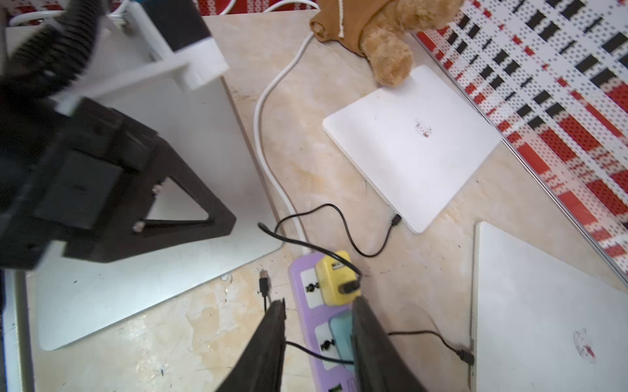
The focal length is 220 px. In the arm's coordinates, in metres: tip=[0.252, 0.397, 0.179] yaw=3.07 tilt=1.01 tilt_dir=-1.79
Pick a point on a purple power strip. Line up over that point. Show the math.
Purple power strip: pixel (317, 316)
Spot straight below the gripper: (280, 324)
Offset right in the image ≈ 0.033 m
Offset up in the image ≈ 0.006 m
Image right, in the arm's axes = (cos(yaw), sin(yaw)) = (cos(3.07), sin(3.07)) = (-0.997, 0.072)
Image up, in the arm's axes = (-sin(yaw), cos(yaw)) = (-0.072, -0.997)
Move = offset right × image right + offset up × image up = 0.033 × (-0.997, 0.072) + 0.006 × (-0.072, -0.997) = (-0.033, -0.004) m
Goal = tip + move = (0.252, 0.397) + (-0.033, -0.004) = (0.219, 0.393) m
Distance to move = √((-0.033)² + (-0.004)²) = 0.033 m
Lined up before moving (within 0.02 m)? 0.033 ≥ 0.02, so no
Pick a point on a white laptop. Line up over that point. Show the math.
White laptop: pixel (413, 135)
Spot straight below the gripper: (280, 324)
Offset right in the image ≈ 0.199 m
Offset up in the image ≈ 0.265 m
Image right, in the arm's axes = (cos(yaw), sin(yaw)) = (cos(3.07), sin(3.07)) = (-0.997, 0.072)
Image up, in the arm's axes = (-sin(yaw), cos(yaw)) = (-0.072, -0.997)
Move = offset right × image right + offset up × image up = 0.199 × (-0.997, 0.072) + 0.265 × (-0.072, -0.997) = (-0.217, -0.250) m
Goal = tip + move = (0.252, 0.397) + (-0.217, -0.250) = (0.035, 0.147) m
Distance to move = √((-0.217)² + (-0.250)²) = 0.331 m
Lined up before moving (within 0.02 m)? 0.331 ≥ 0.02, so no
